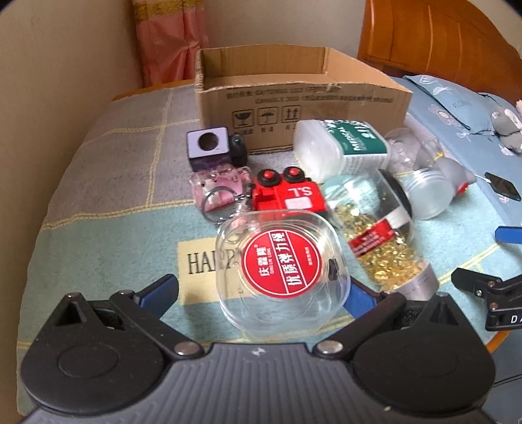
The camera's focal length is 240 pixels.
Can you estimate how wide the red round label actually is? 44 mm
So how far away from us is the red round label in this picture? 129 mm
